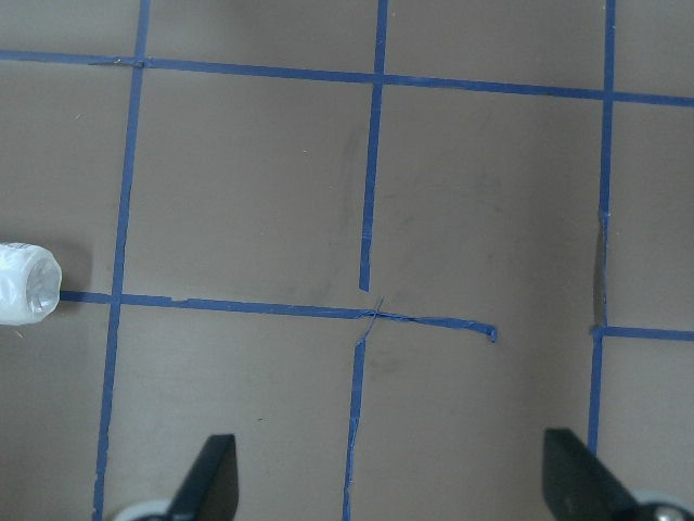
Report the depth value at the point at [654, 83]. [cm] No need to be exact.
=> Depth: 51 centimeters.
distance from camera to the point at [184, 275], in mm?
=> About 497 millimeters.
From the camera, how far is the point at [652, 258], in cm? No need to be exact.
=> About 50 centimeters.
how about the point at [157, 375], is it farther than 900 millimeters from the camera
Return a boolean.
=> false
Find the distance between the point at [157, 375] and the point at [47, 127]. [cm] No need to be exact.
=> Estimated: 27 centimeters.
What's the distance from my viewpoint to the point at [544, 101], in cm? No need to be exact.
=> Close to 51 centimeters.
